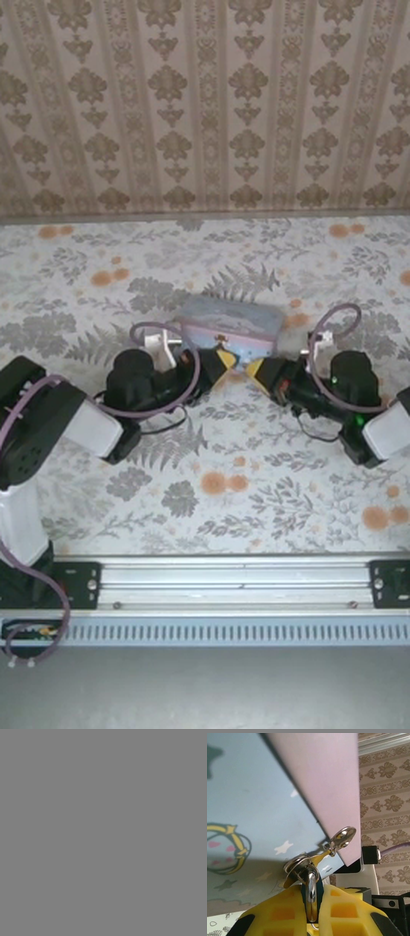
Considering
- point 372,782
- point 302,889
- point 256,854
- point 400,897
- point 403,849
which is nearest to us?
point 256,854

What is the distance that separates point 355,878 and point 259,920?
0.16 m

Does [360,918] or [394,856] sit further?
[394,856]

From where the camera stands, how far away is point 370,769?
2.258ft

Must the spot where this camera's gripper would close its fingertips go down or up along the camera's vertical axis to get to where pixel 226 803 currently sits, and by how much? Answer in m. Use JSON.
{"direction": "up", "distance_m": 0.042}

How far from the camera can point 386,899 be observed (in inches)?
6.93

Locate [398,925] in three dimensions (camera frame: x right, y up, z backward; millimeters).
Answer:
(87, -88, -158)

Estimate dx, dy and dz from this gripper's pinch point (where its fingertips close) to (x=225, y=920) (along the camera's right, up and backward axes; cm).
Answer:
(-7.8, -4.4, -5.6)

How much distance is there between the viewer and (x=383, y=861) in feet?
2.11

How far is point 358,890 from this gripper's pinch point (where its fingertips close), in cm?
6.9

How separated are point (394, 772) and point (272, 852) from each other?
745 mm

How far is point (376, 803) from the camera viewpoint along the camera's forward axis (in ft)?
2.20

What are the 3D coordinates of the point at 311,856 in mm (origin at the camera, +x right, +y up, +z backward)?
(2, -11, -85)

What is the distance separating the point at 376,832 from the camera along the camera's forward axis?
661mm

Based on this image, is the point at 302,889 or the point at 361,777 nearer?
the point at 302,889

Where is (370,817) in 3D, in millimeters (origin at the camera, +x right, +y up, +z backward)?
(255, 68, -671)

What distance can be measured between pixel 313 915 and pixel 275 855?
1.35 inches

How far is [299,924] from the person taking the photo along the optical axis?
0.189ft

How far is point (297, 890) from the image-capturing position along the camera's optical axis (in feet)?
0.28

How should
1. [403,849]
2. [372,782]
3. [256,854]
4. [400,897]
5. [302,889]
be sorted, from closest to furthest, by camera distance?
1. [256,854]
2. [302,889]
3. [400,897]
4. [403,849]
5. [372,782]

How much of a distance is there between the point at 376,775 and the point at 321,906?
0.72 meters

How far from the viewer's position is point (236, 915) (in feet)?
0.53

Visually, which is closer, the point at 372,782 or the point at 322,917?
the point at 322,917

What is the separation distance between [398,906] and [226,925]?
17.0 cm

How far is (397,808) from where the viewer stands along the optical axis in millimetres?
647

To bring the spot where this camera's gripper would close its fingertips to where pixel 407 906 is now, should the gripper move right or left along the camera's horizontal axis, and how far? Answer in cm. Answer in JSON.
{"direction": "right", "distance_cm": 12.9}

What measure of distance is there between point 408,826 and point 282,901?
2.251 ft
